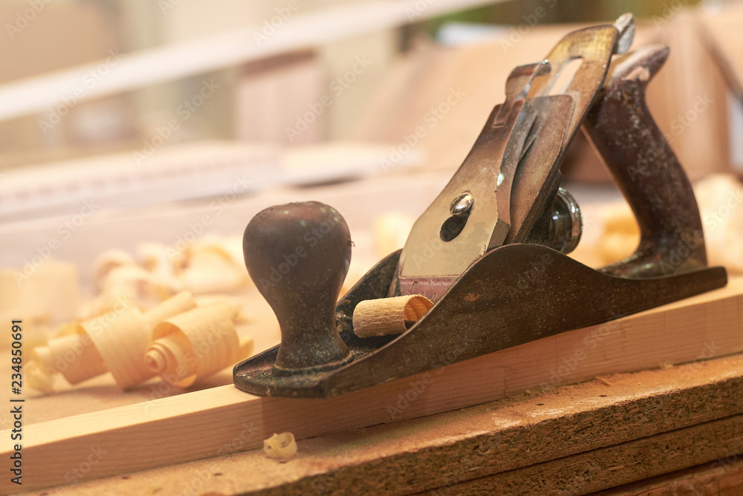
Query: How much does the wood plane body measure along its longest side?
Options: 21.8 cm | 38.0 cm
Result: 21.8 cm
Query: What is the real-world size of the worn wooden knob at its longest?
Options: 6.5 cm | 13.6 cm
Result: 6.5 cm
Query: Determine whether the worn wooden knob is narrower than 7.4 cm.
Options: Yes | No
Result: Yes
